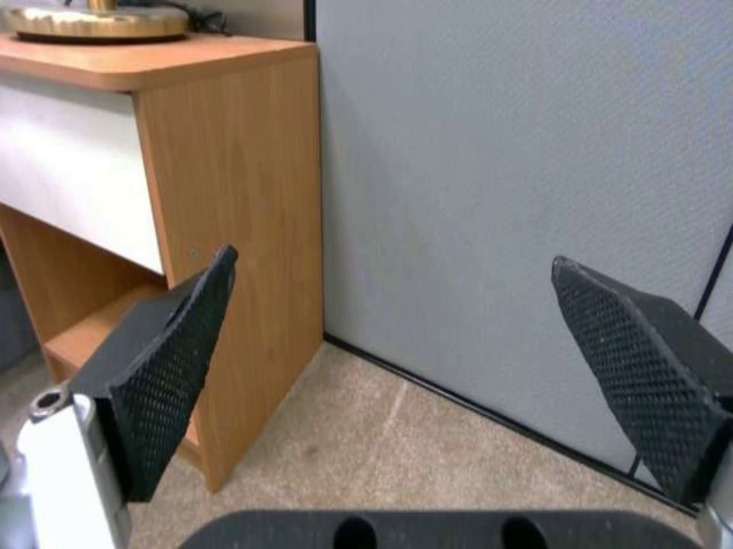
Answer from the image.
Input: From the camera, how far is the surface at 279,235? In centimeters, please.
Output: 57.3 cm
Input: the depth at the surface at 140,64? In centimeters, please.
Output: 36.0 cm
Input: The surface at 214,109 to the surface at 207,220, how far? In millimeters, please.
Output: 96 mm
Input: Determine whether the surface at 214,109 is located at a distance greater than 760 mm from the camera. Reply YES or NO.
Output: NO
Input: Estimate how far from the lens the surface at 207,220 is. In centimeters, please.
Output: 43.8 cm
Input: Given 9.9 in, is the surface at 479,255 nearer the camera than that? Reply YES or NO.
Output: NO
